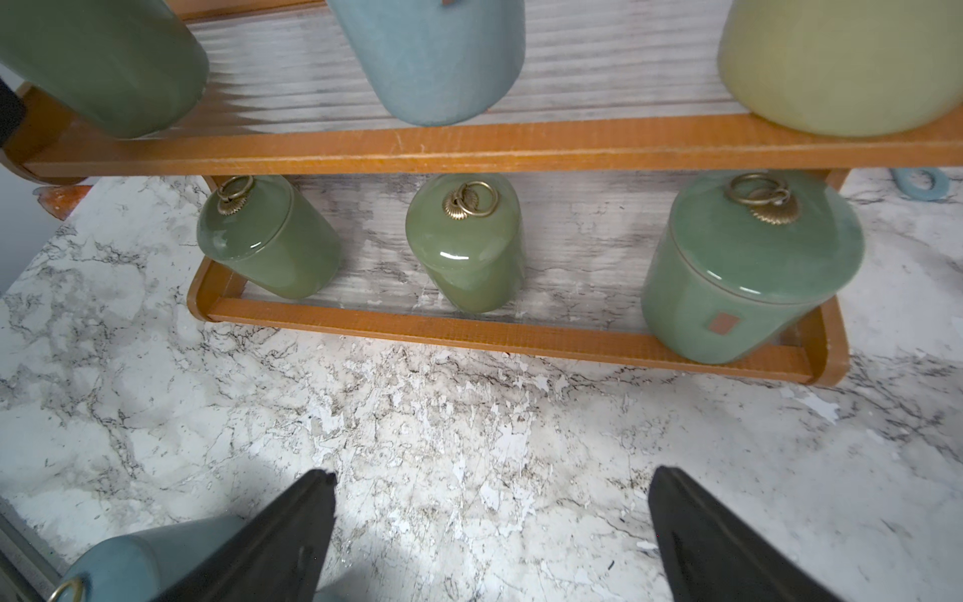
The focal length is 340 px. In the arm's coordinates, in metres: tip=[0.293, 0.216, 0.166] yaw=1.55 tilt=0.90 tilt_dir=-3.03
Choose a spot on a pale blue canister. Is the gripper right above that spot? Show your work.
Pale blue canister: at (439, 53)
Going straight down, the gripper lands at: (522, 475)
Gap right in the image ≈ -0.013 m
Gap up in the image ≈ 0.135 m
Image right, in the arm's axes = (cos(yaw), sin(yaw)) = (cos(1.55), sin(1.55)) = (0.021, 1.000)
Image up, in the arm's axes = (-sin(yaw), cos(yaw)) = (-1.000, 0.021)
Move = gap right × image right + gap up × image up = -0.013 × (0.021, 1.000) + 0.135 × (-1.000, 0.021) = (-0.135, -0.010) m
Target = tip + move = (0.293, 0.216) + (-0.135, -0.010) = (0.158, 0.206) m
Distance to move = √((-0.135)² + (-0.010)²) = 0.135 m
Lined up (within 0.02 m)? 0.135 ≥ 0.02, so no
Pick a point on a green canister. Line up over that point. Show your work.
Green canister: at (463, 222)
Going straight down, the gripper lands at: (522, 475)
Gap right in the image ≈ -0.023 m
Gap up in the image ≈ 0.127 m
Image right, in the arm's axes = (cos(yaw), sin(yaw)) = (cos(1.55), sin(1.55)) = (0.021, 1.000)
Image up, in the arm's axes = (-sin(yaw), cos(yaw)) = (-1.000, 0.021)
Move = gap right × image right + gap up × image up = -0.023 × (0.021, 1.000) + 0.127 × (-1.000, 0.021) = (-0.127, -0.020) m
Target = tip + move = (0.293, 0.216) + (-0.127, -0.020) = (0.166, 0.196) m
Distance to move = √((-0.127)² + (-0.020)²) = 0.129 m
Lined up before the move (within 0.02 m)? 0.129 ≥ 0.02, so no
